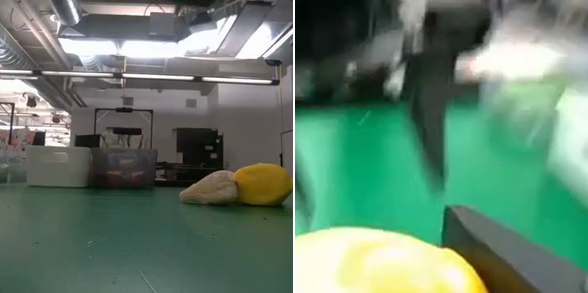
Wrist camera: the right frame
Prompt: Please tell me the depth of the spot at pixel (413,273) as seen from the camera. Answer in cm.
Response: 8.1 cm from the camera.

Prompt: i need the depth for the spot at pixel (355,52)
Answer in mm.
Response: It's about 286 mm away.

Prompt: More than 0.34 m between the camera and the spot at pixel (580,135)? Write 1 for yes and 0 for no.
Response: 1

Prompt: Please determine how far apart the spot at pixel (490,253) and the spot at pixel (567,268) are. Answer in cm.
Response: It's about 1.2 cm.

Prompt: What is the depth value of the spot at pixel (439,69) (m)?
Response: About 0.304 m.

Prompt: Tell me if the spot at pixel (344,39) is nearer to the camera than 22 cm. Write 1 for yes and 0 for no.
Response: 0

